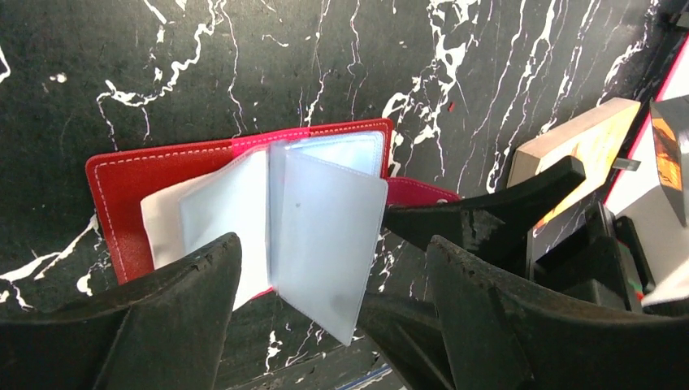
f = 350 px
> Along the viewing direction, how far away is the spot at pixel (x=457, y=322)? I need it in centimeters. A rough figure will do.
11 centimeters
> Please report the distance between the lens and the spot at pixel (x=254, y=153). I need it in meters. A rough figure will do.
0.17 meters
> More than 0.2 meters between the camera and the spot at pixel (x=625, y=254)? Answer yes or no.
no
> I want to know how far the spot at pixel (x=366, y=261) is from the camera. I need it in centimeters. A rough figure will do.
16 centimeters
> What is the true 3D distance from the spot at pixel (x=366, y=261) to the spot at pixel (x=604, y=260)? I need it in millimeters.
98 millimeters
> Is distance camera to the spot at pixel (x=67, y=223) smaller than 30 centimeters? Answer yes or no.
yes
